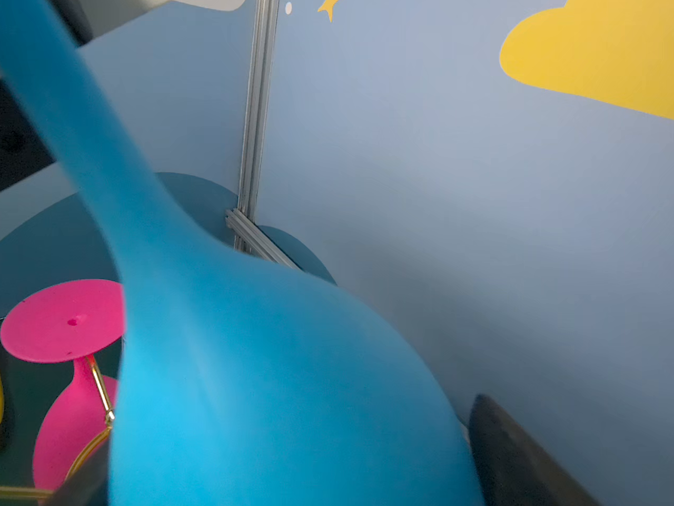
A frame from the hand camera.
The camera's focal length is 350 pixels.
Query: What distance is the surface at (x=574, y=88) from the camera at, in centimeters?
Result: 36.3 centimeters
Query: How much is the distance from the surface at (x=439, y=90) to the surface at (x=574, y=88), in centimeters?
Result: 14.8 centimeters
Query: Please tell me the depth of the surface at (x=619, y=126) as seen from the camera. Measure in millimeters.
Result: 348 millimeters
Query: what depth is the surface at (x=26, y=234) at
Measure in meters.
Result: 0.588 meters
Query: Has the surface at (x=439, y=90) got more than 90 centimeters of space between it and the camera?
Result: no
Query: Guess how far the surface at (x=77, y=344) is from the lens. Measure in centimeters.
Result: 21.2 centimeters
